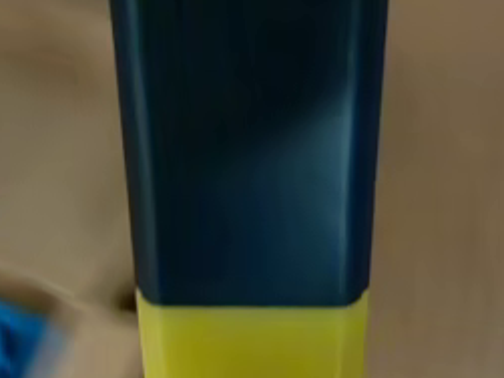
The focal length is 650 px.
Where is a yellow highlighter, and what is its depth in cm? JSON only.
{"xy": [247, 13], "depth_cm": 5.6}
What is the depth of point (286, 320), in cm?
6.7
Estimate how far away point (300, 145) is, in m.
0.060
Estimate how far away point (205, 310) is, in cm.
6.7
